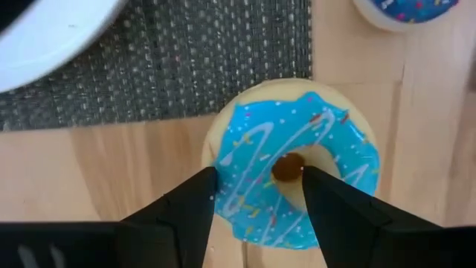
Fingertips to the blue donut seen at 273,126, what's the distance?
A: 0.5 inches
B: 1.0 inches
B
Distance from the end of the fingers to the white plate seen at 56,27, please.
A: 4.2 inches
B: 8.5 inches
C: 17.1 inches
A
